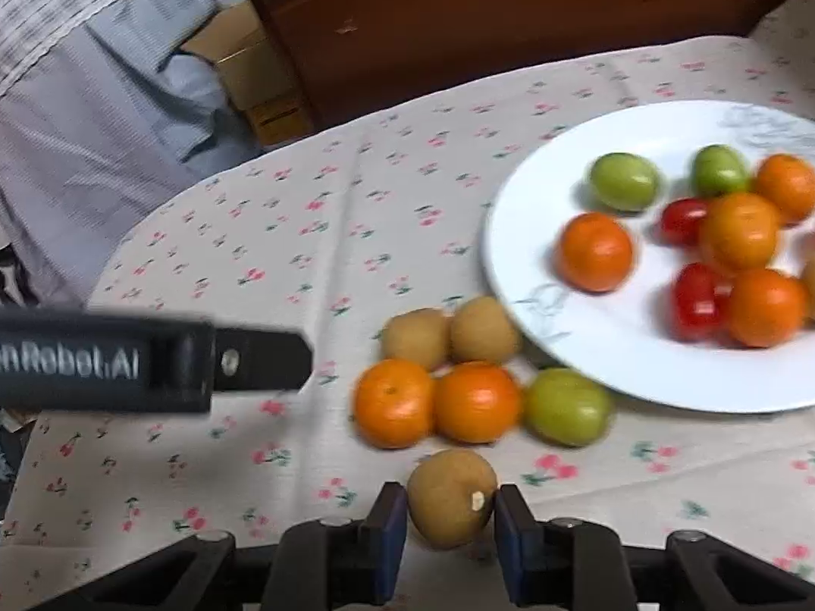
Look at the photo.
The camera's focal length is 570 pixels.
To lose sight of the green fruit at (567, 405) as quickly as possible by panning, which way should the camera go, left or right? Left.
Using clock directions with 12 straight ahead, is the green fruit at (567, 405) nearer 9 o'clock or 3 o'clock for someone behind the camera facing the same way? 3 o'clock.
